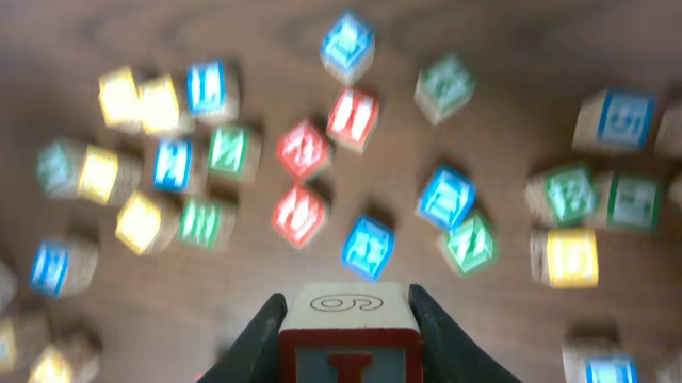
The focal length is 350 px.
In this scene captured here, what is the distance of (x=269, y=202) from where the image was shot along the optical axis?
28.9 centimetres

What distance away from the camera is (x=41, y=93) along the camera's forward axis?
325mm

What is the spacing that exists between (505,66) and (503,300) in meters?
0.18

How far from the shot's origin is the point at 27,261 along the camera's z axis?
316 mm

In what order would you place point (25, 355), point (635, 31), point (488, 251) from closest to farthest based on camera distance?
point (488, 251) < point (635, 31) < point (25, 355)

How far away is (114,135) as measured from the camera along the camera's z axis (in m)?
0.31

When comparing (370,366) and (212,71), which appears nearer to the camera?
(370,366)

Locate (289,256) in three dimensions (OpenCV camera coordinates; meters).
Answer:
(-0.040, 0.055, 0.284)

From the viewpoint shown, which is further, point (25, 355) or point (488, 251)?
point (25, 355)

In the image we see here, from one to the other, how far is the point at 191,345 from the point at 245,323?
0.171 ft

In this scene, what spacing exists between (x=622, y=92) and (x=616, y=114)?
47mm

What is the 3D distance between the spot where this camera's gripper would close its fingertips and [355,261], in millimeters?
154

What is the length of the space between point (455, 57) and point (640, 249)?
19.9 cm

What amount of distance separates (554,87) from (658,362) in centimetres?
21.3

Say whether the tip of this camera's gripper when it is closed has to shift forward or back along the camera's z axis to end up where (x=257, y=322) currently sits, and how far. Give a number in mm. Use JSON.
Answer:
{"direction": "back", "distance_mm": 19}

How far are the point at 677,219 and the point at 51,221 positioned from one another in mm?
515

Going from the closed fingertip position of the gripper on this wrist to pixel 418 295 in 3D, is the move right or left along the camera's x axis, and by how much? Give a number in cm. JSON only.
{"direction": "right", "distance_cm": 2.0}

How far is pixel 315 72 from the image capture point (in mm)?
291

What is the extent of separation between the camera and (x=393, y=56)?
0.929 feet

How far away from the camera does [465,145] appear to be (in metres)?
0.27

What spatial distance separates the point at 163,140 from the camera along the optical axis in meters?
0.30

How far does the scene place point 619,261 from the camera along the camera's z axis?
25.3 centimetres

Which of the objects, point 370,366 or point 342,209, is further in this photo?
point 342,209

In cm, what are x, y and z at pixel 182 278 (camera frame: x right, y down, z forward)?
(-13.3, 7.6, 29.5)

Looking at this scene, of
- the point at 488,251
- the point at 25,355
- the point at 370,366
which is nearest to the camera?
the point at 370,366

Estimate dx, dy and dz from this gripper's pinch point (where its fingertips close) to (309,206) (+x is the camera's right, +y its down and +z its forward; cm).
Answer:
(-2.0, -2.2, 15.9)

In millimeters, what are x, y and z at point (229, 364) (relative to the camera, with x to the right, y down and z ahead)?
(-19, 31, 60)
